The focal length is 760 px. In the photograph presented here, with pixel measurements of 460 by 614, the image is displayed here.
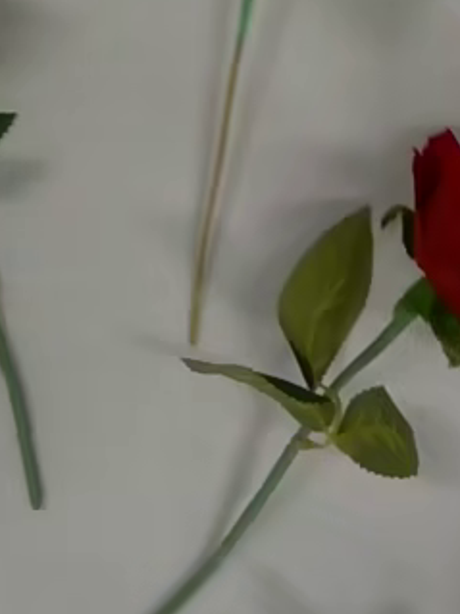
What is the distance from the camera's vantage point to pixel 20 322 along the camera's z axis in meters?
0.343

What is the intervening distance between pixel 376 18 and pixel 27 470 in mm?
256

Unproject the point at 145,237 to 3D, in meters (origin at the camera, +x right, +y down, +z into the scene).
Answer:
(-0.036, -0.030, 0.318)

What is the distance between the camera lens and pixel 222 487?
13.95 inches

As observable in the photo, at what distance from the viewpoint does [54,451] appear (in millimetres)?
364

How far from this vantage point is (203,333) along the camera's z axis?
0.329m

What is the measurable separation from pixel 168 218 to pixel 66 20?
0.091 metres

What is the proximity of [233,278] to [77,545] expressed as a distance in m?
0.159

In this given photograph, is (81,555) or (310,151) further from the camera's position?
(81,555)

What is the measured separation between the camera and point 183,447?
13.80 inches

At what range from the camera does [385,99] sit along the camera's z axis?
11.07 inches

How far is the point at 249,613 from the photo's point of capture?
375 mm

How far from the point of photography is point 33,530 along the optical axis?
38.2cm

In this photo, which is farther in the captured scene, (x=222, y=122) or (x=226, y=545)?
(x=226, y=545)

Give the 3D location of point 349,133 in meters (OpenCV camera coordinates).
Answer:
(0.046, -0.067, 0.288)

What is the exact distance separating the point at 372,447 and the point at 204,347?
8.5 cm

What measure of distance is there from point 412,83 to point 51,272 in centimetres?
17.1

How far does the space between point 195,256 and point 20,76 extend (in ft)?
0.345

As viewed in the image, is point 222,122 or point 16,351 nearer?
point 222,122

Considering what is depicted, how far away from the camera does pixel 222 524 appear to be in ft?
1.184

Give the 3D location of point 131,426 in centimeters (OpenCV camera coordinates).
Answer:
(-4.4, 5.2, 35.2)
